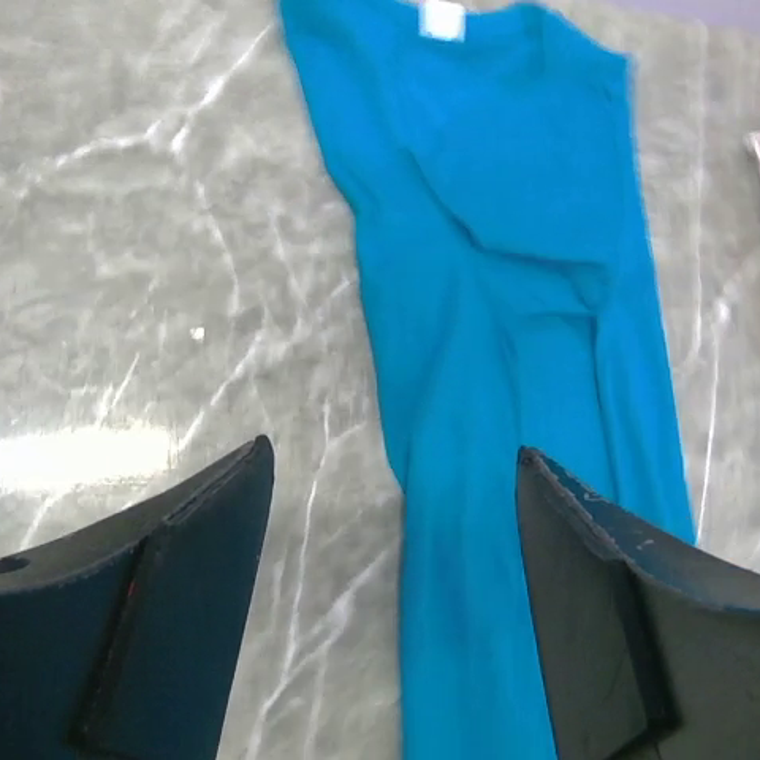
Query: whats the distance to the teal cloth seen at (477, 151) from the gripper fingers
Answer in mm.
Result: 347 millimeters
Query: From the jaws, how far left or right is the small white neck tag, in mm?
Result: 21 millimeters right
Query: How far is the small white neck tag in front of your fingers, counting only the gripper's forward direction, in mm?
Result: 411 millimeters
